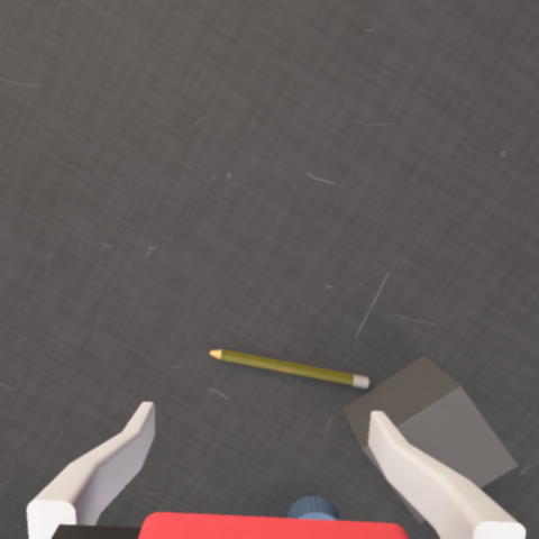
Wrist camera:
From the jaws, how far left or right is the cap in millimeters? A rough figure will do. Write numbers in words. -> right: thirty-five millimetres
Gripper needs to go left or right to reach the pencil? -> right
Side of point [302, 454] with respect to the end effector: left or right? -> right
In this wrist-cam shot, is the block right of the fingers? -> yes
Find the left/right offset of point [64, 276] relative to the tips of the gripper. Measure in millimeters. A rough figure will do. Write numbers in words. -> left: one hundred seventeen millimetres
